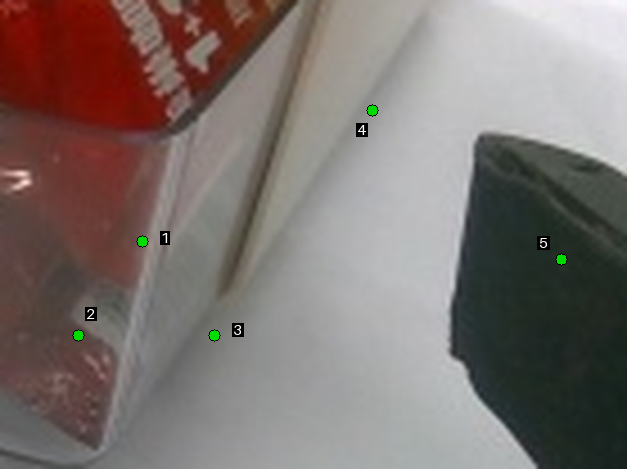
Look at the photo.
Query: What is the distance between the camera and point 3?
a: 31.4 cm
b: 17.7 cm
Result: b
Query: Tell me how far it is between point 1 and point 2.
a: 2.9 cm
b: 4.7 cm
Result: a
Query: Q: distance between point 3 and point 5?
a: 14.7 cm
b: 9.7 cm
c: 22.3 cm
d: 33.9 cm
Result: b
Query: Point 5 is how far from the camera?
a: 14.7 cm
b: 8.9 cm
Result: b
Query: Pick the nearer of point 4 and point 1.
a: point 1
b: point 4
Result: a
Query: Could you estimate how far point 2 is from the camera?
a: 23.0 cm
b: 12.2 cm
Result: b
